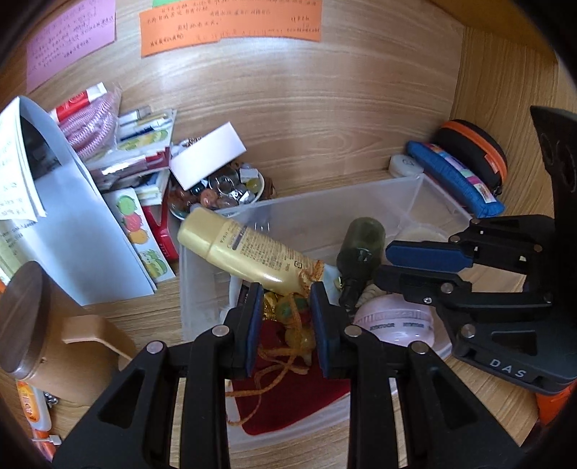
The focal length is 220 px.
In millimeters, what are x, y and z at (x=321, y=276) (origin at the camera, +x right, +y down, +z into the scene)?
(23, 30, 153)

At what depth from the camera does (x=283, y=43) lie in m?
0.187

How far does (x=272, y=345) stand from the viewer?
0.111 meters

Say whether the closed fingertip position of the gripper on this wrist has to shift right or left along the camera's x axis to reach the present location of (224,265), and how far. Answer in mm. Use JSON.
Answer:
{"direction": "left", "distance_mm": 39}

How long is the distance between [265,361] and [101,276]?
0.609 feet

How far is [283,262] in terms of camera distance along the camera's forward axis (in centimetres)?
14.4

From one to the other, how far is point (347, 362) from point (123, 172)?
18.5cm

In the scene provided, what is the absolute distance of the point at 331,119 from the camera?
0.917ft

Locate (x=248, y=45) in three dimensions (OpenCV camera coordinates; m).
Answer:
(-0.044, -0.210, 0.179)

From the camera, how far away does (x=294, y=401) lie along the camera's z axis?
0.268 ft

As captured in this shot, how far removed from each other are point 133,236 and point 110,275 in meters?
0.056

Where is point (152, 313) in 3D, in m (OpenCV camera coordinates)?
(-0.134, 0.079, 0.179)

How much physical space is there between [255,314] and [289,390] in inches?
1.71

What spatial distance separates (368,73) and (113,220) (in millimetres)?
350

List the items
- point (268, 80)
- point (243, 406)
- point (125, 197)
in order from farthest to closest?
point (268, 80), point (125, 197), point (243, 406)

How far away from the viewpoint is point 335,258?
231mm

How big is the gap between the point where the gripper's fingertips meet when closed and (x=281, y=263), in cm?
2.0

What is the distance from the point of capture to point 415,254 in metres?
0.123

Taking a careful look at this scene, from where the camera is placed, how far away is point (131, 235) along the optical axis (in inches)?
6.26

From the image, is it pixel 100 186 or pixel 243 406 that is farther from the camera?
pixel 100 186

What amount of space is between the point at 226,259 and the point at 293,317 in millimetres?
53

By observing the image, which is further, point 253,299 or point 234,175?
point 234,175

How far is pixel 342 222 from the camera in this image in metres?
0.225

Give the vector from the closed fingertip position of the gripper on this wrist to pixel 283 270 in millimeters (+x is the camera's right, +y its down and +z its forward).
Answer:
(-3, -12, 10)

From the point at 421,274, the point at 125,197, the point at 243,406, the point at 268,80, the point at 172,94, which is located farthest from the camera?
the point at 268,80

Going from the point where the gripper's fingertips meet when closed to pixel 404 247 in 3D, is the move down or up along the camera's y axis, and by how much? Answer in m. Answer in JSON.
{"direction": "up", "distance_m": 0.026}

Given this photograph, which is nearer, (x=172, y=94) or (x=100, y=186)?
(x=100, y=186)
